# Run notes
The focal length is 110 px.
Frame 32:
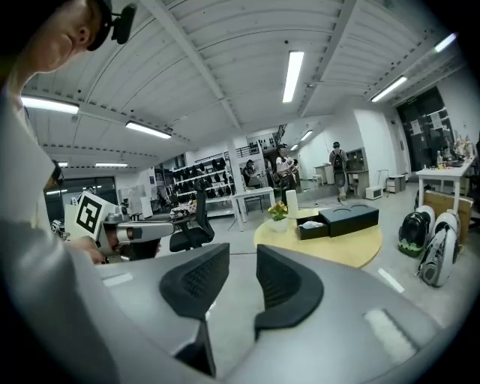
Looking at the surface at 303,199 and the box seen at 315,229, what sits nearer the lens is the box seen at 315,229.
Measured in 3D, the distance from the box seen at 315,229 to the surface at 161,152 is 5.54 metres.
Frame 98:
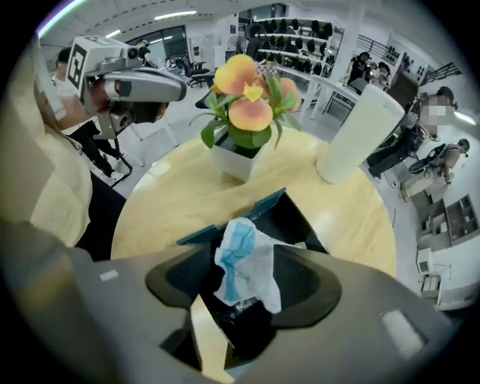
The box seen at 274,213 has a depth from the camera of 0.16 metres.
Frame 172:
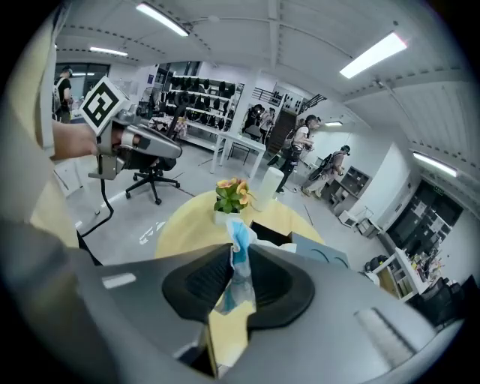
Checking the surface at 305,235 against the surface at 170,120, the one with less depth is the surface at 305,235.
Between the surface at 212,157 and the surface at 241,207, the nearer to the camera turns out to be the surface at 241,207.
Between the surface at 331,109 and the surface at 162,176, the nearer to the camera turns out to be the surface at 162,176.
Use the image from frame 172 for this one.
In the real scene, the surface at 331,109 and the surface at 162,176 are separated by 5.57 metres, point to point.
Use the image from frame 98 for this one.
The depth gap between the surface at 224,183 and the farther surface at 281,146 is 0.05 metres.
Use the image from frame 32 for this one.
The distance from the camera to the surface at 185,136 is 3.46 metres.
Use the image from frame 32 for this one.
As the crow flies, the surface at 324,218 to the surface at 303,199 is 3.37 metres.
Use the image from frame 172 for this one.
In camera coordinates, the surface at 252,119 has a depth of 3.25 metres.
